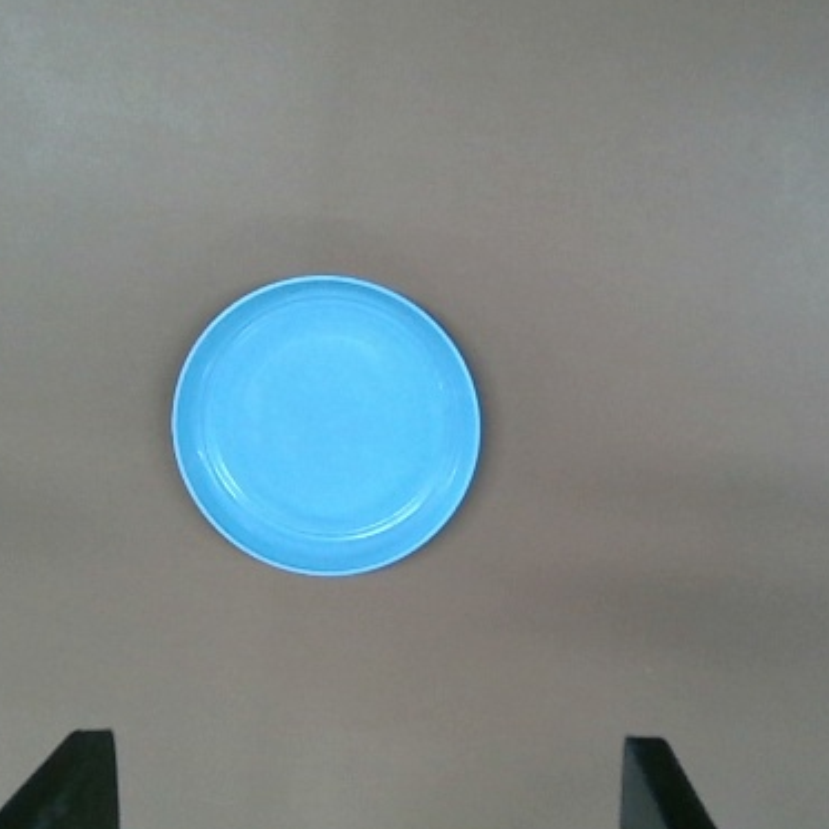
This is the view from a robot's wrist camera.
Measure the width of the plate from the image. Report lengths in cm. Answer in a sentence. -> I'd estimate 19.9 centimetres.
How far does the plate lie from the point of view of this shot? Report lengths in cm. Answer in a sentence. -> It's roughly 56.9 centimetres from the lens.
